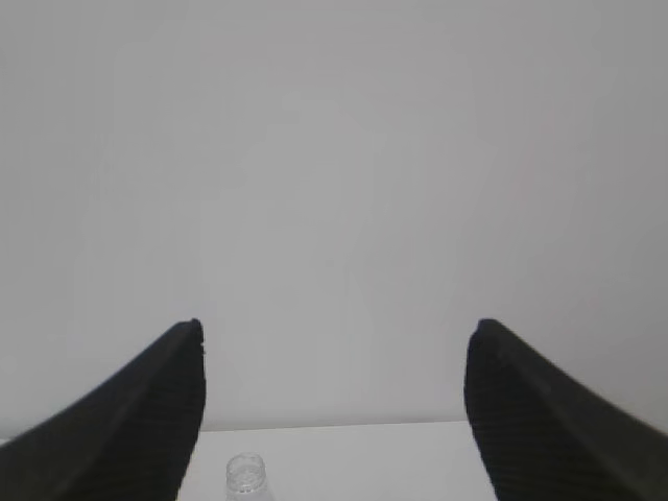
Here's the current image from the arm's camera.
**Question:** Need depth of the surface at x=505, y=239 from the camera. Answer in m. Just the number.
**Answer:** 0.631

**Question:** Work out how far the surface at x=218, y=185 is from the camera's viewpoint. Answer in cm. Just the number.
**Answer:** 60.1

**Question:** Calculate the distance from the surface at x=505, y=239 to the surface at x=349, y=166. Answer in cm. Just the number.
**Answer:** 21.4

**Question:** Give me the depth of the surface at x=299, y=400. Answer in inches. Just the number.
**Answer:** 27.8

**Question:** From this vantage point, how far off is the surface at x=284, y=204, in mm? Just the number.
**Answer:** 611

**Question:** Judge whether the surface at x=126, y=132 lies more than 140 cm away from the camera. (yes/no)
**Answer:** no

